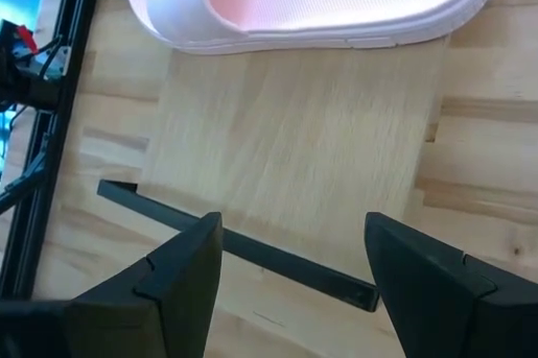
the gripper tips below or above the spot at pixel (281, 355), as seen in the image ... above
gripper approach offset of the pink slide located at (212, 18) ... 11.4 cm
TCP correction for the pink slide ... 4.4 cm to the left, 6.8 cm up
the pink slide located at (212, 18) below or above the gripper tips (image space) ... above
